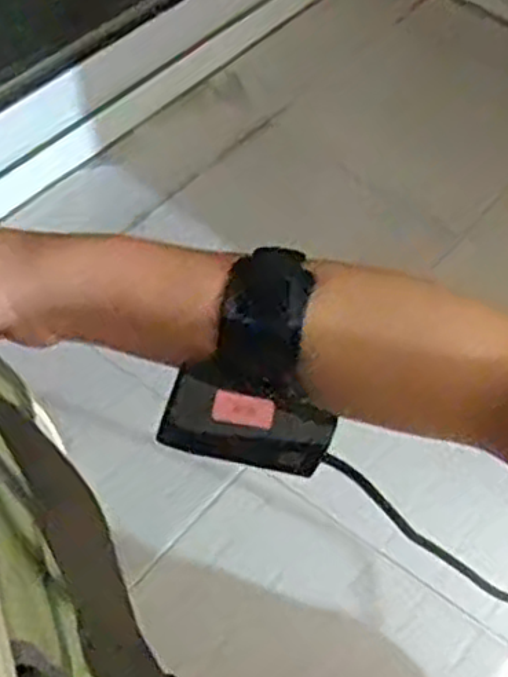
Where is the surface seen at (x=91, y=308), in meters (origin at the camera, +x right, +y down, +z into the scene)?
(-0.068, -0.012, 0.386)

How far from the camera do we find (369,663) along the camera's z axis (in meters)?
0.603

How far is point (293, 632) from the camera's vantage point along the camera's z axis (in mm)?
614

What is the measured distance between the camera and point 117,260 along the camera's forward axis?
0.384 meters

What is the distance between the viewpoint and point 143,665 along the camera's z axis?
1.509 feet

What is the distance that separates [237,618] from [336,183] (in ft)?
1.664

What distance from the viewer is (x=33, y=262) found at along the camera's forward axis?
0.386 metres

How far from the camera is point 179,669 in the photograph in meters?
0.601

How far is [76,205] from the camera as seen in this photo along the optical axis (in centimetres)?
85.0

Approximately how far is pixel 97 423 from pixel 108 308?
0.329 m

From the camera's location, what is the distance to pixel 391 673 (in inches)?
23.61

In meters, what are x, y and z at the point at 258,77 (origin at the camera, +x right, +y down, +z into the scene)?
(0.008, -0.276, 0.952)

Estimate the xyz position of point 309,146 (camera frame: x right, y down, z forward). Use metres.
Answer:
(0.061, -0.204, 0.946)

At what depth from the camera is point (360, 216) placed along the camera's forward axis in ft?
3.128
